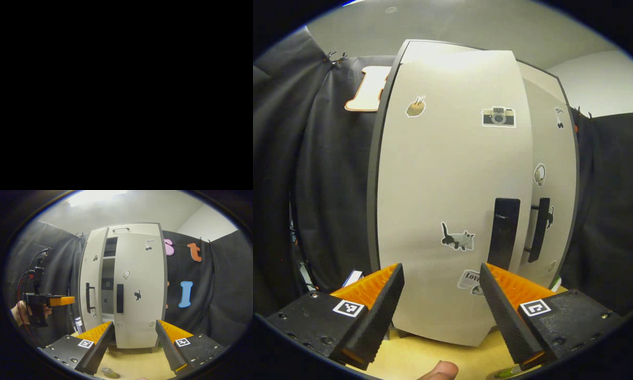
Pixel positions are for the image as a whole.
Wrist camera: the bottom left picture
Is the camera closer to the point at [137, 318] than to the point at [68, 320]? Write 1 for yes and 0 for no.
1
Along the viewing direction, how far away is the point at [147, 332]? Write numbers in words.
thirty-eight centimetres
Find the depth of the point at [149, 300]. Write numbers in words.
thirty-nine centimetres
